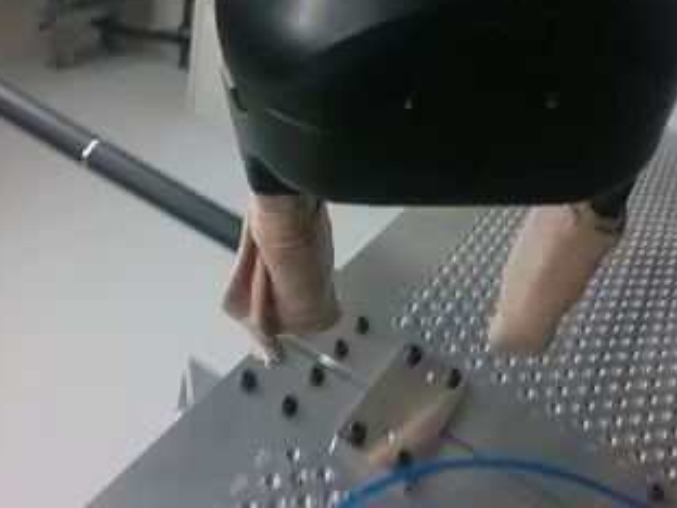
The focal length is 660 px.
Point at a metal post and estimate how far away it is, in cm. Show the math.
Position in the image: (44, 122)
Edges: (68, 158), (86, 128)
Apparent size = √((86 − 68)² + (158 − 128)²) = 35 px
Actual size ≈ 3.1 cm
Depth = focal length × actual size ÷ apparent size = 660 × 3.1 ÷ 35 = 58.5 cm
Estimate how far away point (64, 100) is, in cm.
185.4
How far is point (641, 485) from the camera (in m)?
0.411
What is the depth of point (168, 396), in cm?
125.1
